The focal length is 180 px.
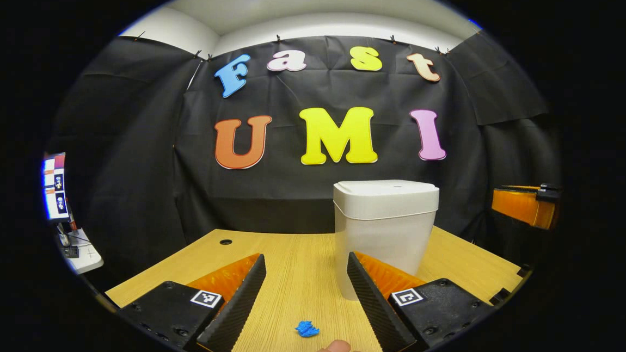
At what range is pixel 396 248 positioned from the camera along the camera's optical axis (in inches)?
9.97

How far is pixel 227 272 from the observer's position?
0.094 meters

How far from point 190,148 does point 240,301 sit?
2.808 feet

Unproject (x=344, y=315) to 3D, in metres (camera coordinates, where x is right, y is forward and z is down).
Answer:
(0.064, 0.225, 0.301)

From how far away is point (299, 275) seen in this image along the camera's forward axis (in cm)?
38.3

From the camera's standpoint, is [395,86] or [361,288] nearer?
[361,288]

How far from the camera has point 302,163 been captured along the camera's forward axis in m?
0.730

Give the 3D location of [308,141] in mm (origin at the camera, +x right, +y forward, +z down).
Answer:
(-19, 732, -170)

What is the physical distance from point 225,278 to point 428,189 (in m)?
0.308

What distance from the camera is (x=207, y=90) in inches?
28.30

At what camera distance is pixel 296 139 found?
28.88 inches

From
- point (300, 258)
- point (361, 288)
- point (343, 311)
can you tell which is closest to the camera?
point (361, 288)

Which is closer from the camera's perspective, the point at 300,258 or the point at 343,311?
the point at 343,311

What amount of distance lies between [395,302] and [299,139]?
2.389ft

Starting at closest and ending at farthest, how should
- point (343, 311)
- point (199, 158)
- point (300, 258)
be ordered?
point (343, 311)
point (300, 258)
point (199, 158)

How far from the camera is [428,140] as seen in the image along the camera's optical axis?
2.307ft

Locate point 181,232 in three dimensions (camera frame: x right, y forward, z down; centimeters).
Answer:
(-68.2, 66.5, 32.1)

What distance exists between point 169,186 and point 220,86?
655 millimetres

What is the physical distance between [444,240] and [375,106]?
73.0 cm

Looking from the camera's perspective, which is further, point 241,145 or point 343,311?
point 241,145

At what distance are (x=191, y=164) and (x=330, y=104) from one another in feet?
2.371

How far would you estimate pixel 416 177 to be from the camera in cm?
72.5

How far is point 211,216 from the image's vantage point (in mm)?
721
